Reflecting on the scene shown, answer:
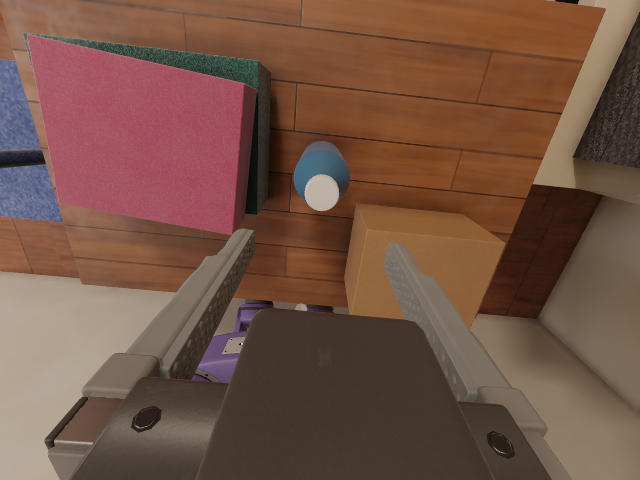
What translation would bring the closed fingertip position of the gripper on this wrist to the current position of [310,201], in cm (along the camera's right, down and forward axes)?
(-1.0, -4.3, 10.1)

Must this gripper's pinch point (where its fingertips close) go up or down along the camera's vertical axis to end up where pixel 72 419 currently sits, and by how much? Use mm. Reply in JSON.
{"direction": "down", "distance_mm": 32}

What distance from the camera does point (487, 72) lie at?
41.3 cm

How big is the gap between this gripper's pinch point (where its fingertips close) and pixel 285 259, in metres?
0.38

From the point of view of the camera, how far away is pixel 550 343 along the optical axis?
1.35 m

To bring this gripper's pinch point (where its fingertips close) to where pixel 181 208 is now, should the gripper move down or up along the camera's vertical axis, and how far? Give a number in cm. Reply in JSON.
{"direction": "up", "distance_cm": 4.5}

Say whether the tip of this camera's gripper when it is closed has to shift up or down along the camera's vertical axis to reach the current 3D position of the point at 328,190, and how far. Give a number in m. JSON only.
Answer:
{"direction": "up", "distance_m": 0.053}

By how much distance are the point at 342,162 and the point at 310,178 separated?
0.06 m

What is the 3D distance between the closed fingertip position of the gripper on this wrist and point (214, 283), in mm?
74

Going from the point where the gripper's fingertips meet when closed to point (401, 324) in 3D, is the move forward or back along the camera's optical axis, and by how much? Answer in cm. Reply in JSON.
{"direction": "back", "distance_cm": 12.0}

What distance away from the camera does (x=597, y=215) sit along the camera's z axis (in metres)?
1.26

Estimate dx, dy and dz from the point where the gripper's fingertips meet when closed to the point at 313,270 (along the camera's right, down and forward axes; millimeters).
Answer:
(-14, 57, 386)

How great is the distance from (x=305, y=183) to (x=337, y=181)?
0.117ft

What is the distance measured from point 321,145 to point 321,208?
0.455 feet

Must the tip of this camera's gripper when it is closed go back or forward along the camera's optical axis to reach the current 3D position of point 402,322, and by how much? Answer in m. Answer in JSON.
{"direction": "back", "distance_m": 0.119}

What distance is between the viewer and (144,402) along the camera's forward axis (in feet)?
0.17

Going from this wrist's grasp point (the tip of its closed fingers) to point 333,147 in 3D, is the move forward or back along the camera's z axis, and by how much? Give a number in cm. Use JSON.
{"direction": "forward", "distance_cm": 22.0}

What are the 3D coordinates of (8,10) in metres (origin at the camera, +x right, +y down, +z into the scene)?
(-0.441, -0.325, 0.386)

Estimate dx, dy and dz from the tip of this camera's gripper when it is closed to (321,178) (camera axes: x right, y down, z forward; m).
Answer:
(0.001, -0.064, 0.092)

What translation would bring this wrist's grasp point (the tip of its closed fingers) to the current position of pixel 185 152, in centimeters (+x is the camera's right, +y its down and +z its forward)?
(-15.8, -10.8, 15.0)
